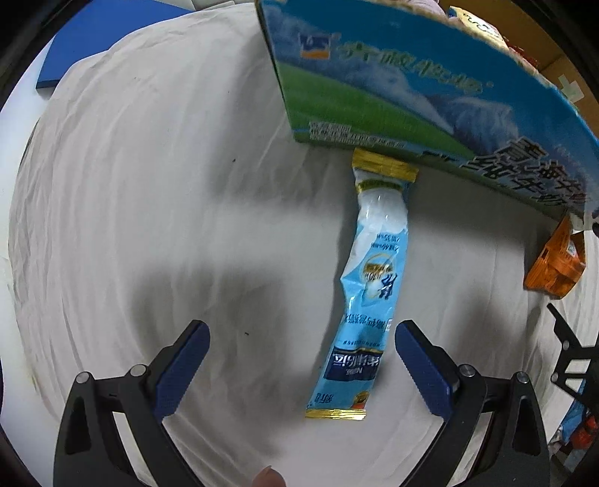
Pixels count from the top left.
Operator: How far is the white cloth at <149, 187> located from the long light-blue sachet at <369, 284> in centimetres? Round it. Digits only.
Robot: 18
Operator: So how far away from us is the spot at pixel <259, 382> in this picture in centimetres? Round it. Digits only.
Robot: 14
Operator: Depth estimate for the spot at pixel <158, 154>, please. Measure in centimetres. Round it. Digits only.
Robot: 15
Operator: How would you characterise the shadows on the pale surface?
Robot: Soft and diffuse.
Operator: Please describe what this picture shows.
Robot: A gripper with two dark blue-padded fingers is positioned over a pale cloth-covered surface, on which a slim light-blue sachet lies near a blue and green box and a small orange wrapped item.
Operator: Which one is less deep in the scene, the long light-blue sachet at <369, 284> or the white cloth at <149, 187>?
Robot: long light-blue sachet
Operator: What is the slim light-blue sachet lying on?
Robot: A pale, wrinkled cloth.
